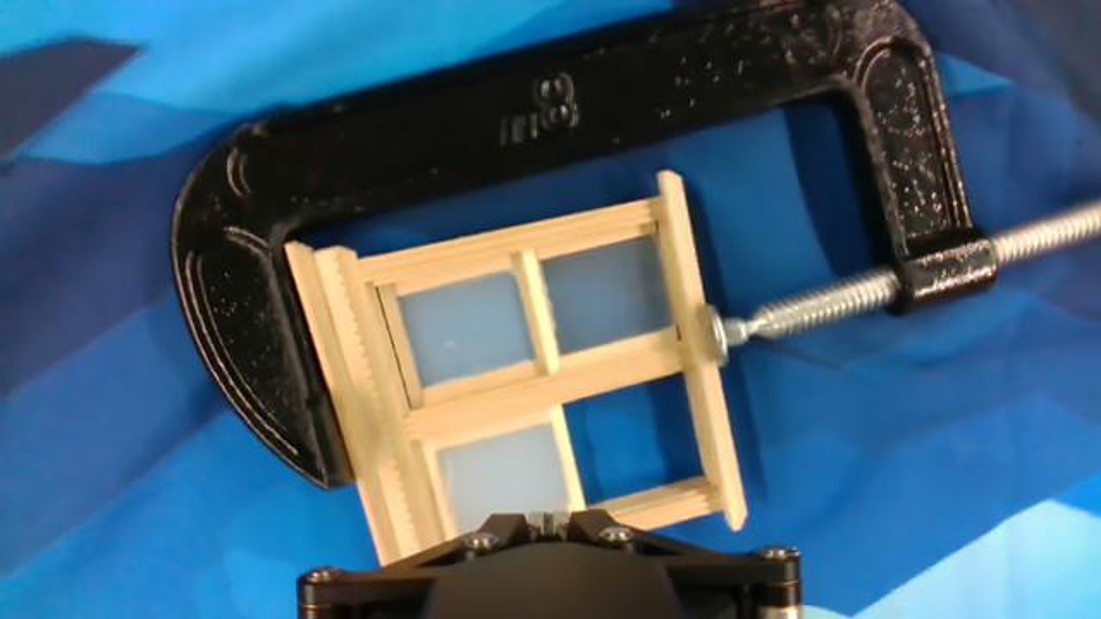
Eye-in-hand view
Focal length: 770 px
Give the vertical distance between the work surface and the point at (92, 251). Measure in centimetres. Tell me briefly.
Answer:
It's 0.0 centimeters up.
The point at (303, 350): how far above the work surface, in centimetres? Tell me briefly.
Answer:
Its height is 2.5 centimeters.
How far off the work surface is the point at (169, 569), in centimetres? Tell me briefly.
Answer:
It's 0.0 centimeters up.
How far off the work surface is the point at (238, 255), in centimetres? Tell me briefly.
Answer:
It's 1.6 centimeters up.
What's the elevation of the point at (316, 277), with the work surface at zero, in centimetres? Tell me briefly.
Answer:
It's 2.1 centimeters up.
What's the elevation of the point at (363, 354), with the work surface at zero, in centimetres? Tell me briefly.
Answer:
It's 2.0 centimeters up.
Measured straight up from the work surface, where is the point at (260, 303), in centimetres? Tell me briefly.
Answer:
It's 1.7 centimeters up.
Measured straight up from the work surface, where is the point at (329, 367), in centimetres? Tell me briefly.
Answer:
It's 2.7 centimeters up.
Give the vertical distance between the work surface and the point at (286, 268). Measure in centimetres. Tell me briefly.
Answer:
It's 2.1 centimeters up.
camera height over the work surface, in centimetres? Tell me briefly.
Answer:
It's 30.9 centimeters up.
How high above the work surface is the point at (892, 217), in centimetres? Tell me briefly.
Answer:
Its height is 2.0 centimeters.
